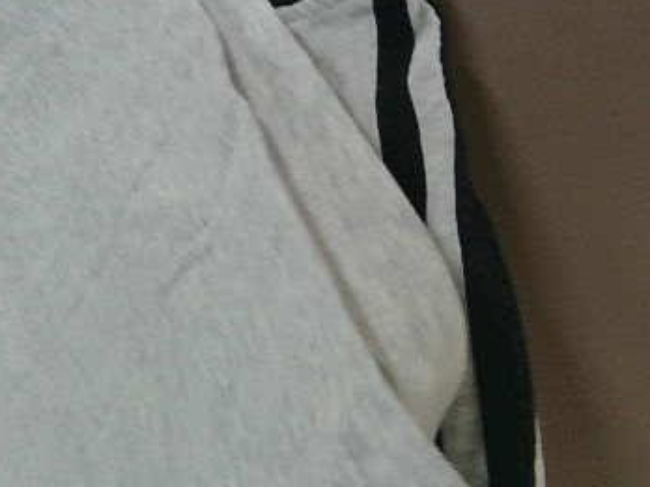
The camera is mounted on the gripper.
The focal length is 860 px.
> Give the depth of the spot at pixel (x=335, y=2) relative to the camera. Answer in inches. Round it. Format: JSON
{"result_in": 11}
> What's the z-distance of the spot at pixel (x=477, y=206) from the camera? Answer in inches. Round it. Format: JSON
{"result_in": 10}
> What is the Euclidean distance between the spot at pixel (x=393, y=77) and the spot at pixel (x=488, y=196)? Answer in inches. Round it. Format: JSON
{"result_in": 2}
